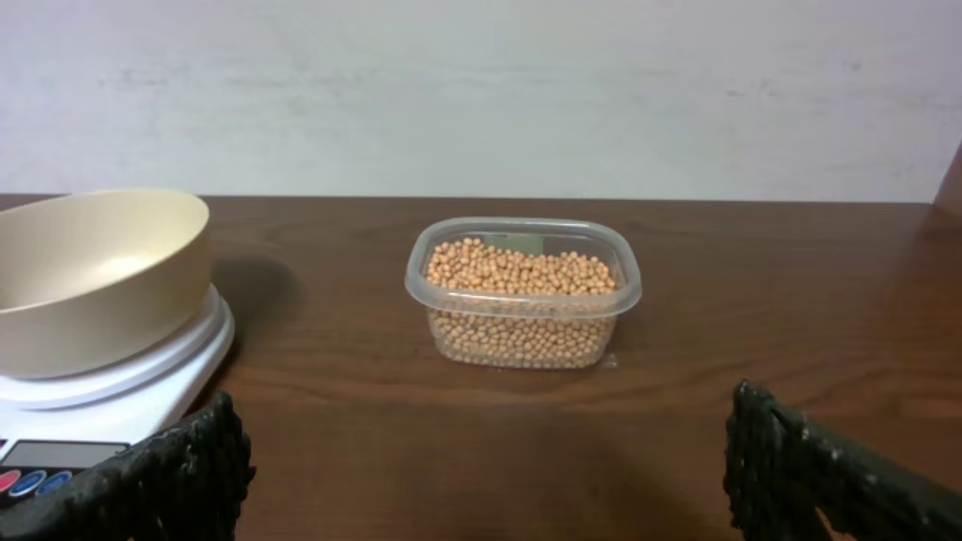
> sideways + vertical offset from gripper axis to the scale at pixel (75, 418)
24.1 cm left, 13.1 cm down
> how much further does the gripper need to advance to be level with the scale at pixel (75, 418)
15.2 cm
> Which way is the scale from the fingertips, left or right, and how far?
24.1 cm left
